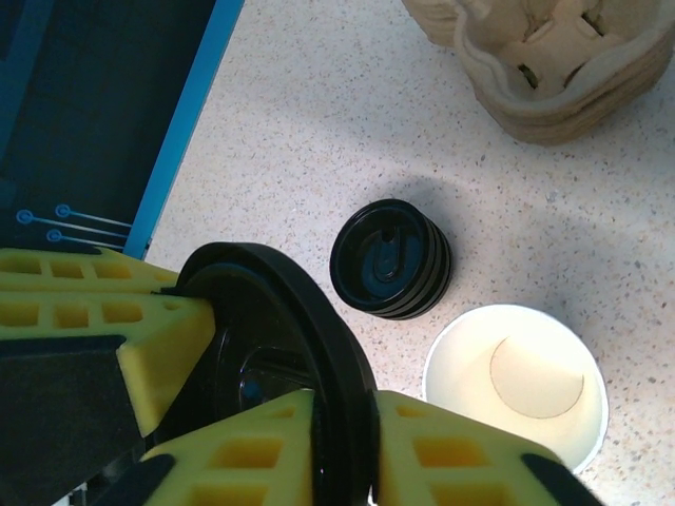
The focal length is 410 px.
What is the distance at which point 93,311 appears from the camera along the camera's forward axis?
10.8 centimetres

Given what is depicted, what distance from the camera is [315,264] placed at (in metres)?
0.417

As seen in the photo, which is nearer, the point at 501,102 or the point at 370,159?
the point at 501,102

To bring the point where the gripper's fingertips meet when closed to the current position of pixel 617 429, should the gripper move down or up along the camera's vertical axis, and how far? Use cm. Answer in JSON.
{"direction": "down", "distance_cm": 7.8}

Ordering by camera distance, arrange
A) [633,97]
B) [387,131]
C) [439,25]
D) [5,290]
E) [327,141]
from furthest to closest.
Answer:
[327,141] > [387,131] > [439,25] > [633,97] > [5,290]

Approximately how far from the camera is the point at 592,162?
297mm

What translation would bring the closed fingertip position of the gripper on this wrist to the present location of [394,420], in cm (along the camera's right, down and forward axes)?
(0.9, -0.5, -1.8)

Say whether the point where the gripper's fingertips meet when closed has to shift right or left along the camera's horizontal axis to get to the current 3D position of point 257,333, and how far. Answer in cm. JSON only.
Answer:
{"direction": "left", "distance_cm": 2.8}

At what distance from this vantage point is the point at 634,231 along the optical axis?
27.7 cm

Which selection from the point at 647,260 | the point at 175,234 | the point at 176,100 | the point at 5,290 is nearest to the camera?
the point at 5,290

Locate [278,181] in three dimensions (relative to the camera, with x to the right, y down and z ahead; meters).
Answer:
(-0.067, -0.084, 0.462)

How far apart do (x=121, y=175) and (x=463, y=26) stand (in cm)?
51.6

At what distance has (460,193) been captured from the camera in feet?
1.138

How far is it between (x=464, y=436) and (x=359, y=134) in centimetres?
37.5

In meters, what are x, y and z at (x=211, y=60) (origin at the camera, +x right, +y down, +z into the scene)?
(-0.178, -0.275, 0.573)

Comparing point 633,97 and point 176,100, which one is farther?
point 176,100

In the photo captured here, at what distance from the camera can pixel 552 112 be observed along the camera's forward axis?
0.234m

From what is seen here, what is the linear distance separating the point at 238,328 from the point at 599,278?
25.9 centimetres

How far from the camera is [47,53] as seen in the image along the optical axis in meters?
0.478

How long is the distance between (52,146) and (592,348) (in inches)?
24.33

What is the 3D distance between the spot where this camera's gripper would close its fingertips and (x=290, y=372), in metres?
0.042

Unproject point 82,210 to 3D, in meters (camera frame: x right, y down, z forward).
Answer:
(-0.358, -0.066, 0.571)

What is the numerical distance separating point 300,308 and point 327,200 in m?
0.339

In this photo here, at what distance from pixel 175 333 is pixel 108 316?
18 millimetres

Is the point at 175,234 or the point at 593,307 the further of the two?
the point at 175,234

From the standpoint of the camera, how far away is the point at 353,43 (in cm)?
43.3

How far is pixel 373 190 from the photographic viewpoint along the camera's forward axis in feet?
1.290
